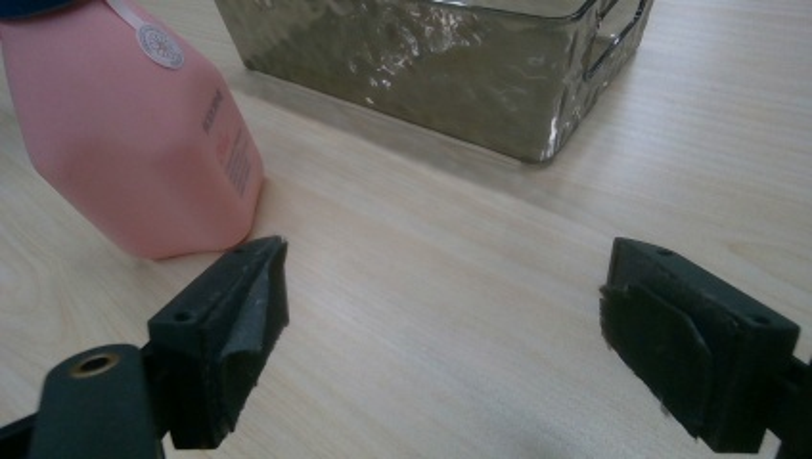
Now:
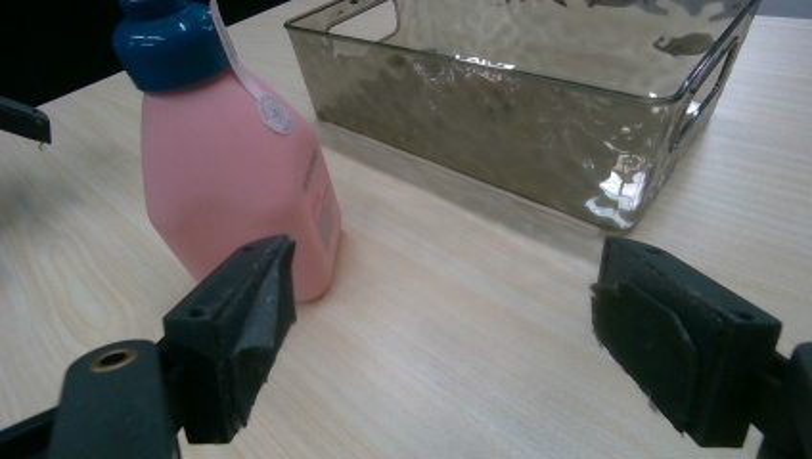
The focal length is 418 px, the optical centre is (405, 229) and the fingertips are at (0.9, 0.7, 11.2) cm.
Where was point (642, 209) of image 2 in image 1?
[561, 140]
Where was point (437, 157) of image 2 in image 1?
[363, 100]
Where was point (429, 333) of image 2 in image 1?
[350, 273]
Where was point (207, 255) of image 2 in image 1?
[108, 206]
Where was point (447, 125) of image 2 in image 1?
[367, 63]
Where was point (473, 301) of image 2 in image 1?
[394, 238]
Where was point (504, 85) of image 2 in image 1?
[415, 14]
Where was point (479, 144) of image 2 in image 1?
[400, 82]
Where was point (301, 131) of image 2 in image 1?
[198, 67]
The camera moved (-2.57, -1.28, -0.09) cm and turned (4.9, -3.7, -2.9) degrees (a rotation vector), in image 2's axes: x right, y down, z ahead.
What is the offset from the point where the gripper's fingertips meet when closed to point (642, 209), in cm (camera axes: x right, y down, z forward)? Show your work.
Same point in image 1: (561, 140)
Lens distortion: small
Corrected for the turn = (561, 140) rotated by (-4.9, 3.7, 2.9) degrees = (594, 184)
Disparity in x = 594 - 642 = -48 px
Pixels from centre = 594 - 405 = 189 px
Depth = (focal length · move right - pixels from centre · move ahead) / disparity = (418 · (-2.57) - 189 · (-0.09)) / (-48) = (-1074.26 - (-17.01)) / (-48) = -1057.25 / (-48) = 22.0 cm
Right of the camera = (x - centre x) · depth / focal length = (642 - 405) · 22.0 / 418 = 12.5 cm
Down from the camera = (y - centre y) · depth / focal length = (209 - 229) · 22.0 / 418 = -1.1 cm
From the fingertips = (right, down, depth) - fingertips = (12.5, -1.1, 22.0) - (0.9, 0.7, 11.2) = (11.6, -1.8, 10.8) cm
Would closing now pinch that exact spot? no
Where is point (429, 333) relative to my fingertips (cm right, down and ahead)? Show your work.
Same point in image 1: (350, 273)
Lens distortion: small
Corrected for the turn = (350, 273) rotated by (-4.9, 3.7, 2.9) degrees = (374, 307)
Disparity in x = 374 - 429 = -55 px
Pixels from centre = 374 - 405 = -31 px
Depth = (focal length · move right - pixels from centre · move ahead) / disparity = (418 · (-2.57) - (-31) · (-0.09)) / (-55) = (-1074.26 - 2.79) / (-55) = -1077.05 / (-55) = 19.6 cm
Right of the camera = (x - centre x) · depth / focal length = (429 - 405) · 19.6 / 418 = 1.1 cm
Down from the camera = (y - centre y) · depth / focal length = (333 - 229) · 19.6 / 418 = 4.9 cm
From the fingertips = (right, down, depth) - fingertips = (1.1, 4.9, 19.6) - (0.9, 0.7, 11.2) = (0.2, 4.2, 8.4) cm
Would closing now pinch that exact spot? no
